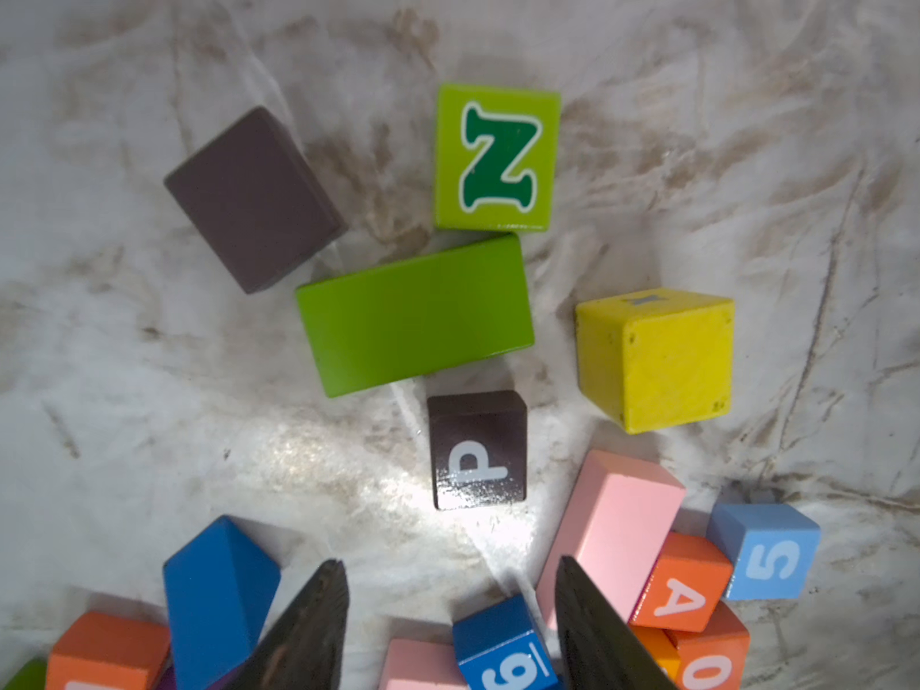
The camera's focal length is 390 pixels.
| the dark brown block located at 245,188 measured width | 2.9 cm. |
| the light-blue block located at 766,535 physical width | 3.3 cm. |
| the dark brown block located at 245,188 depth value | 9.0 cm. |
